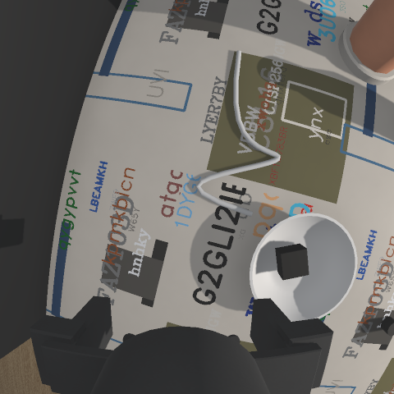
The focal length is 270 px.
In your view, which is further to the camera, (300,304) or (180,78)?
(180,78)

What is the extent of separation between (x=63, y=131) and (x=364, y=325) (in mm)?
456

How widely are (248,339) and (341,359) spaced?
0.144m

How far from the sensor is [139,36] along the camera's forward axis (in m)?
0.298

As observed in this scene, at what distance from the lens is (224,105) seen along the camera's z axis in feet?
0.950

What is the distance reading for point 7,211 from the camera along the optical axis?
219 mm

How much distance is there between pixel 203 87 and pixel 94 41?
0.155 meters

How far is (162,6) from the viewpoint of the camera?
0.295 m

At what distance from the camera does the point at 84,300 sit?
0.311m

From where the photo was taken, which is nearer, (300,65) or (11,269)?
(11,269)

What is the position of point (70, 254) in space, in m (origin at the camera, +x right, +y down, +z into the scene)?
(-0.163, 0.076, 0.312)

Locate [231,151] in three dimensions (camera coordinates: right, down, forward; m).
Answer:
(0.039, -0.050, 0.290)

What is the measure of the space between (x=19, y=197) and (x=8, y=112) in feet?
0.300

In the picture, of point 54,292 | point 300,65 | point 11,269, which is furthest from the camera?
point 54,292

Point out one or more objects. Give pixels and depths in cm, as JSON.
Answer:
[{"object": "bowl", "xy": [323, 266], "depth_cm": 27.7}, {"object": "cube", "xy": [292, 261], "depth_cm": 25.0}, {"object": "cap", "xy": [390, 325], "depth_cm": 25.1}]

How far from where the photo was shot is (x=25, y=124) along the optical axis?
0.217 metres

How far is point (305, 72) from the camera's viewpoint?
27.9cm

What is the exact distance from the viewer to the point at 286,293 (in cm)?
28.0
